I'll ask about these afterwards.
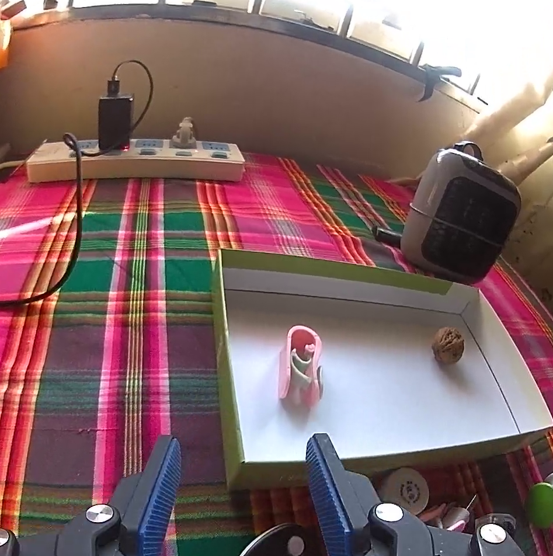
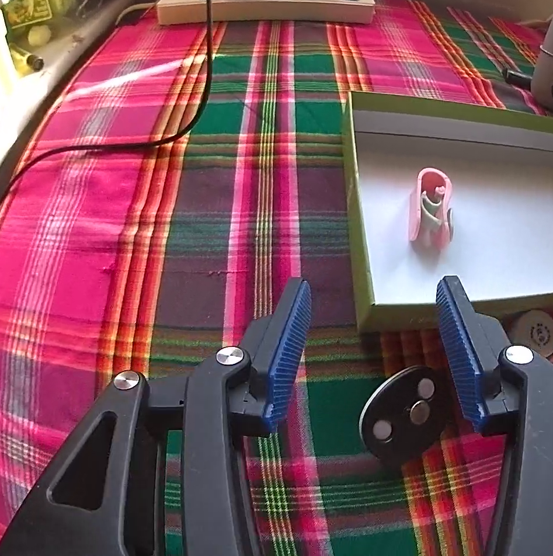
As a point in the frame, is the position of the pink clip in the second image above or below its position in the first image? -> above
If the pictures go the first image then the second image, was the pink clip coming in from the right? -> no
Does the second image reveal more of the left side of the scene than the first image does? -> yes
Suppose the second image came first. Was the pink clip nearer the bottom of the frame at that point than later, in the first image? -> no
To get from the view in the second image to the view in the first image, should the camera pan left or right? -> right
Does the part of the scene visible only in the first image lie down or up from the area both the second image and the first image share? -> up
